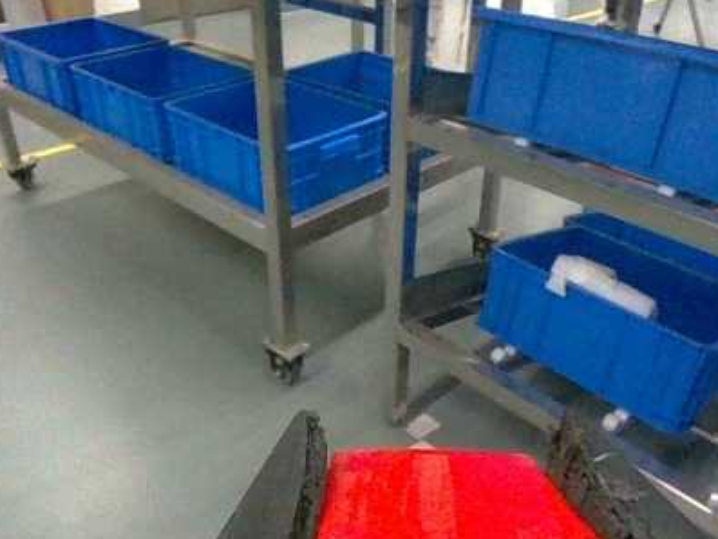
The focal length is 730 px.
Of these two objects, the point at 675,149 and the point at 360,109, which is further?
the point at 360,109

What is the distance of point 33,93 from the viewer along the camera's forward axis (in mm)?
2209

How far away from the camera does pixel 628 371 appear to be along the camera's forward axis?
3.864ft

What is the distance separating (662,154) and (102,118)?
1.472 m

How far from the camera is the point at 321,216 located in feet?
4.987

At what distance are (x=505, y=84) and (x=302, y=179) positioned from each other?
52.6cm

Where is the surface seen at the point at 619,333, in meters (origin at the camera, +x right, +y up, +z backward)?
(0.423, -0.106, -1.175)

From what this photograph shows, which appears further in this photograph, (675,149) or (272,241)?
(272,241)

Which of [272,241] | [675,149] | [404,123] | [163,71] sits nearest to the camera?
[675,149]

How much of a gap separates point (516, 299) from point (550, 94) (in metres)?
0.399

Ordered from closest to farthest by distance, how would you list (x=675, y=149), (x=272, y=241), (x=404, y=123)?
(x=675, y=149), (x=404, y=123), (x=272, y=241)

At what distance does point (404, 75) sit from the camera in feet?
3.788

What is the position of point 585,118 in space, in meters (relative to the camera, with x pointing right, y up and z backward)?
(0.319, 0.214, -1.024)

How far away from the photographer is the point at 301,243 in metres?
1.505

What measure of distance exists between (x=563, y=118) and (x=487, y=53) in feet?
0.516

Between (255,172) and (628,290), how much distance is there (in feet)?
2.520

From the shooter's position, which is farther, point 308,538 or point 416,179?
point 416,179

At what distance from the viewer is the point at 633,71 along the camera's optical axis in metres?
0.957

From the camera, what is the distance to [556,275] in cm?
123.1

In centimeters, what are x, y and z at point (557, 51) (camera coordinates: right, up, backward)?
(28.3, 31.1, -103.2)

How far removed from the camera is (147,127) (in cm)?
176.5

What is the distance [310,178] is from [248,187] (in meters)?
0.140

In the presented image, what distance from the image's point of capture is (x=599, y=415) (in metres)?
1.306
